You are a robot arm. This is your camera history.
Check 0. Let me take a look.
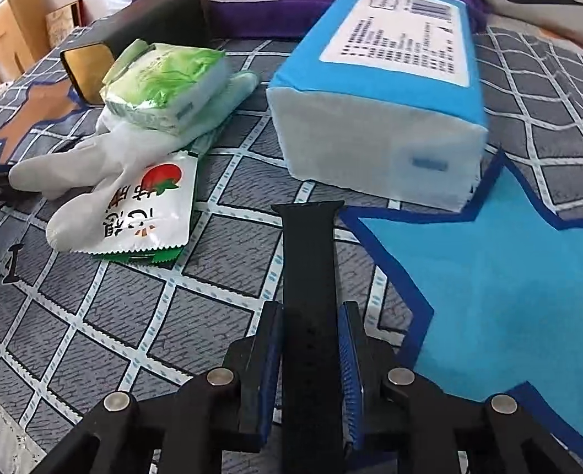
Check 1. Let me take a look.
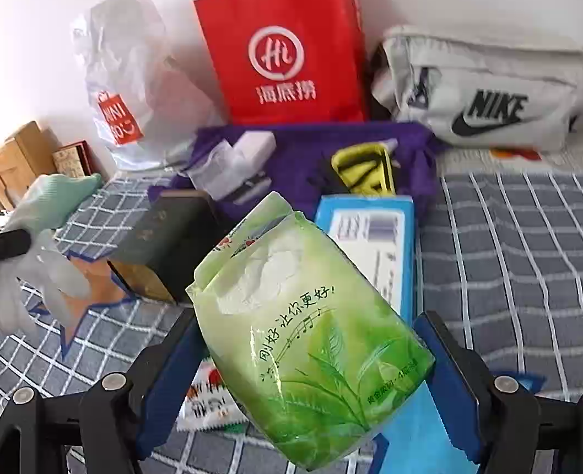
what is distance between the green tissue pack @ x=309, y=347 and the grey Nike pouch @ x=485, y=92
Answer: 44.9 cm
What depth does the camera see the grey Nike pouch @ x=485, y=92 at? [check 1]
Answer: 38.0 cm
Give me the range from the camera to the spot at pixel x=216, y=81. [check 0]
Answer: 17.3 cm
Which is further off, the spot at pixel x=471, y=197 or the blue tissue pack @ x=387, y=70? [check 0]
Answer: the spot at pixel x=471, y=197
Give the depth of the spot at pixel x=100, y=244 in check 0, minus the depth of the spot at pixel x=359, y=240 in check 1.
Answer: -12.8 cm
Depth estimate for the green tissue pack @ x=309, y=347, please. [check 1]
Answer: 9.4 cm
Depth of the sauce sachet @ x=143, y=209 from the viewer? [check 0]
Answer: 15.4 cm
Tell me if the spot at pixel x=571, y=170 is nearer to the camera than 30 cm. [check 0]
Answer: yep
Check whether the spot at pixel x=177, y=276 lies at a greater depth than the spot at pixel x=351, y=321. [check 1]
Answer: yep
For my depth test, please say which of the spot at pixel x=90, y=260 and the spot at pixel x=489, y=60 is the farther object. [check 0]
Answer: the spot at pixel x=489, y=60
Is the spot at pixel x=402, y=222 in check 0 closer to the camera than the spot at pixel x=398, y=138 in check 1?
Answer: yep
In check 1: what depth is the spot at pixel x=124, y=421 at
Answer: 6.4 cm
